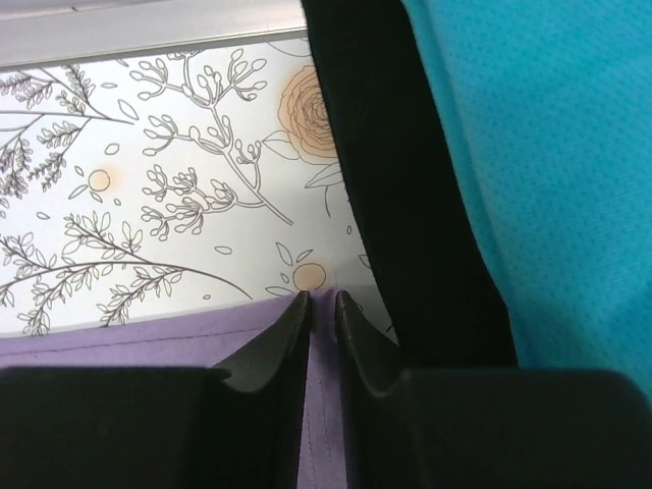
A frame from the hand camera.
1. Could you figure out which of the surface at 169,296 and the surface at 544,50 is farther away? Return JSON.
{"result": "surface at 169,296"}
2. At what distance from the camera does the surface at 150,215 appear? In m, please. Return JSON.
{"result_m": 0.160}
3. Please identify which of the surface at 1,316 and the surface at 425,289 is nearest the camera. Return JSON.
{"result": "surface at 425,289"}
